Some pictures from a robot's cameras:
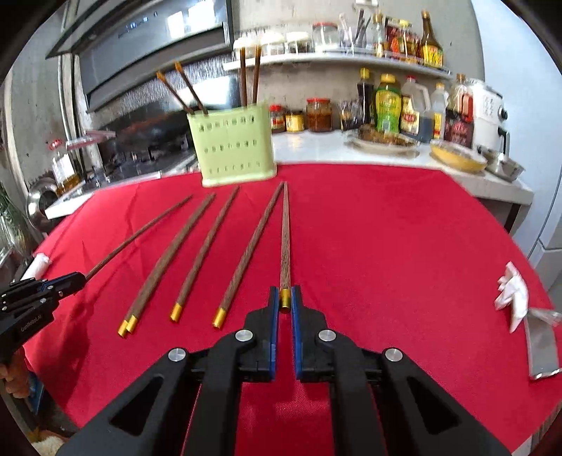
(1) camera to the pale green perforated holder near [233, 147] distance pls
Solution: 33.8 centimetres.
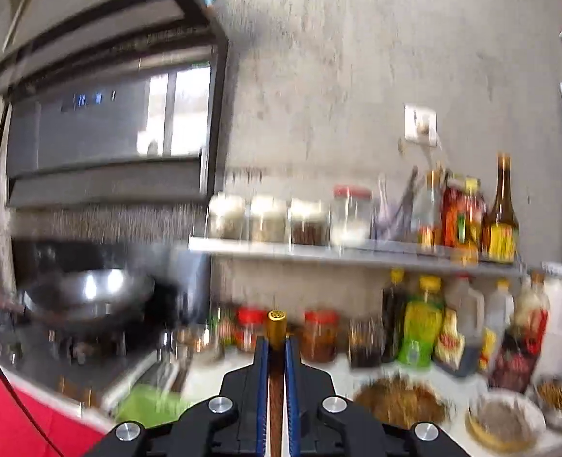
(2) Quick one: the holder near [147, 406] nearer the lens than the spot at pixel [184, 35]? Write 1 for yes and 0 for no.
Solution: 1
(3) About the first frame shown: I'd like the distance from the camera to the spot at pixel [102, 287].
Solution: 18.8 centimetres.
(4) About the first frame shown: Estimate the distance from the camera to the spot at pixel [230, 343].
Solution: 7.2 centimetres.
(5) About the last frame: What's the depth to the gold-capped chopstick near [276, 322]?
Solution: 10.8 centimetres.
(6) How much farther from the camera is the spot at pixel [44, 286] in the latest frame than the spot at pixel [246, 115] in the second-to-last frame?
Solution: 32.3 centimetres.
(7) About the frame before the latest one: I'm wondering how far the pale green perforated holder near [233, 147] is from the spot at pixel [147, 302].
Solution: 27.6 centimetres.
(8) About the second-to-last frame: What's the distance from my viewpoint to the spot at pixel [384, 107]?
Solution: 61.3 centimetres.
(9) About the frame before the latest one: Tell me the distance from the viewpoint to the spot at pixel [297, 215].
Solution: 26.7 centimetres.
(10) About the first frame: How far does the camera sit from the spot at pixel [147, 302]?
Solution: 17.3 centimetres.
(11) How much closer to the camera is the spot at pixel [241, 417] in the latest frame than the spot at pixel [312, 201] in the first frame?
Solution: 22.2 centimetres.
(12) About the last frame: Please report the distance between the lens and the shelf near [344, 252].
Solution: 60.4 centimetres.
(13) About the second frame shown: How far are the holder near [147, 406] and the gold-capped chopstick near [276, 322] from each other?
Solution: 33.6 centimetres.
